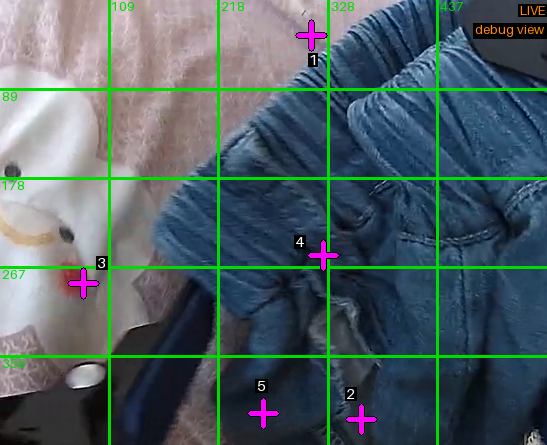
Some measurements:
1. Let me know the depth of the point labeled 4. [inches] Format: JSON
{"estimate_in": 4.5}
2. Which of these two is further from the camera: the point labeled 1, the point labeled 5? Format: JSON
{"estimate": "point labeled 1"}
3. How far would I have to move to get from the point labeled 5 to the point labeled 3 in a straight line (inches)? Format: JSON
{"estimate_in": 2.4}
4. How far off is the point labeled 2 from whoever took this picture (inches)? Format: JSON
{"estimate_in": 4.8}
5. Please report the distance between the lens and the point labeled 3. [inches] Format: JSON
{"estimate_in": 4.8}
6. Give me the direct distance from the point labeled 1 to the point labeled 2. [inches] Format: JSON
{"estimate_in": 8.2}
